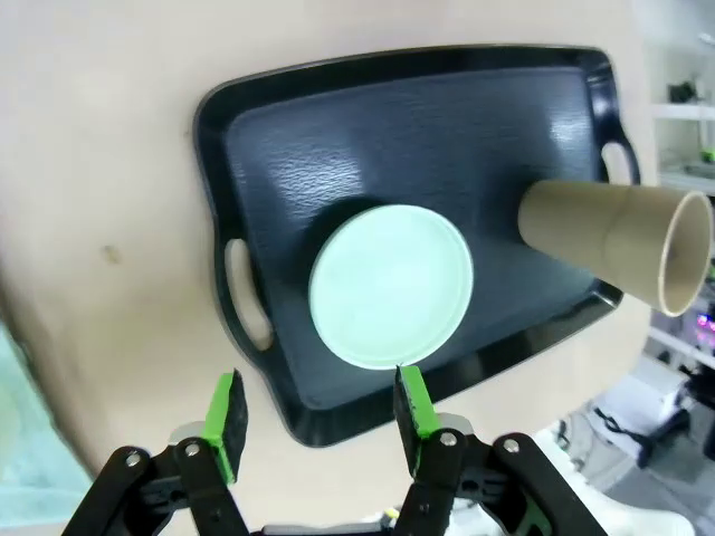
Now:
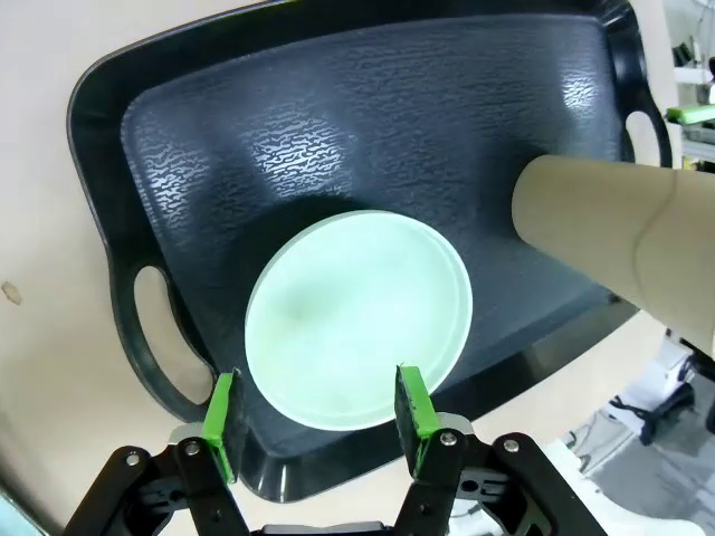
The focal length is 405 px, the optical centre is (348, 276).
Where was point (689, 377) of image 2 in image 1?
[686, 404]
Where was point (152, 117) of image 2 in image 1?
[250, 131]
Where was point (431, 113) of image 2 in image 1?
[448, 143]
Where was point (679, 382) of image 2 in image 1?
[676, 407]
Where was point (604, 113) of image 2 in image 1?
[584, 145]
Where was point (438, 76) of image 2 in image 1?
[454, 116]
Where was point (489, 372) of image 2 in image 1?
[488, 350]
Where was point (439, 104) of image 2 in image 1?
[454, 136]
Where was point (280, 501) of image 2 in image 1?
[316, 445]
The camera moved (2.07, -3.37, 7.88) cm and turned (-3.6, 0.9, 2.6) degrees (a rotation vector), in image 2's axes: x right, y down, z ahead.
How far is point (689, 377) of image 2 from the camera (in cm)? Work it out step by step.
Match in image 1: (686, 404)
Lens distortion: too large to triangulate
Depth ≈ 155.5 cm
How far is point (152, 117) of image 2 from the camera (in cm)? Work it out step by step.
Match in image 1: (250, 131)
Lens distortion: too large to triangulate
Depth ≈ 17.4 cm
